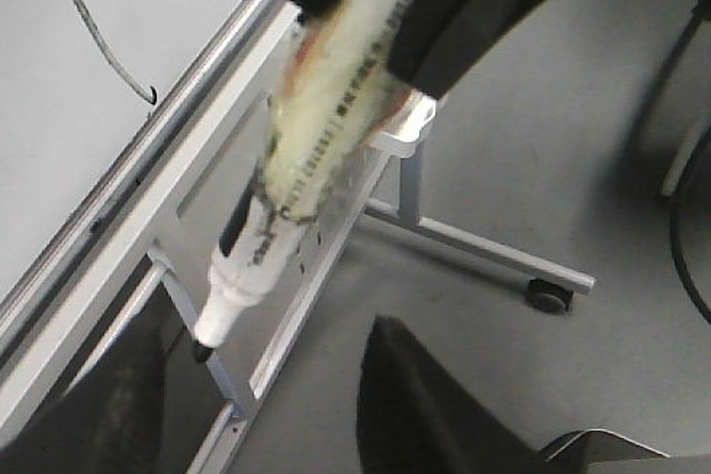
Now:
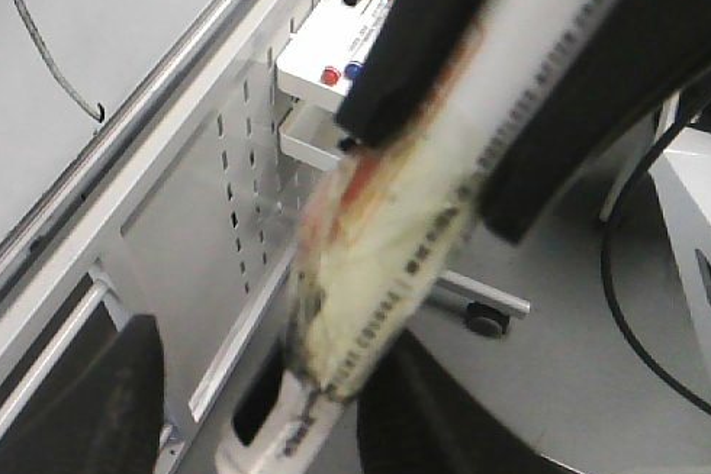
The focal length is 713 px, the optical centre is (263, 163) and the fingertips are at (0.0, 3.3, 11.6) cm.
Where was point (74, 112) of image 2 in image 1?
[128, 95]
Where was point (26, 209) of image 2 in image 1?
[86, 192]
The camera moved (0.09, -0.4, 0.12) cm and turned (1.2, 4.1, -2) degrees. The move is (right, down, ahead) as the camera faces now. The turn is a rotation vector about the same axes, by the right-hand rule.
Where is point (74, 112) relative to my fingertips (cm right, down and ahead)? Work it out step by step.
Match in image 1: (128, 95)
Lens distortion: small
With the camera's turn undone = (128, 95) rotated by (-1.2, -4.1, 2) degrees = (77, 103)
Disparity in y = 103 - 112 = -9 px, too small to triangulate
Estimated depth ≈ 35.1 cm
Right of the camera = (x - centre x) · depth / focal length = (74 - 263) · 35.1 / 713 = -9.3 cm
Down from the camera = (y - centre y) · depth / focal length = (112 - 163) · 35.1 / 713 = -2.5 cm
From the fingertips = (right, down, depth) - fingertips = (-9.3, -2.5, 35.1) - (0.0, 3.3, 11.6) = (-9.3, -5.8, 23.5) cm
Between the fingers? no
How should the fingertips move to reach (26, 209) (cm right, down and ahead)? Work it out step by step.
Match in image 1: (86, 192)
Lens distortion: small
With the camera's turn undone = (86, 192) rotated by (-1.2, -4.1, 2) degrees = (29, 200)
Disparity in y = 200 - 209 = -9 px, too small to triangulate
Estimated depth ≈ 34.3 cm
Right of the camera = (x - centre x) · depth / focal length = (26 - 263) · 34.3 / 713 = -11.4 cm
Down from the camera = (y - centre y) · depth / focal length = (209 - 163) · 34.3 / 713 = 2.2 cm
From the fingertips = (right, down, depth) - fingertips = (-11.4, 2.2, 34.3) - (0.0, 3.3, 11.6) = (-11.4, -1.1, 22.7) cm
Between the fingers? no
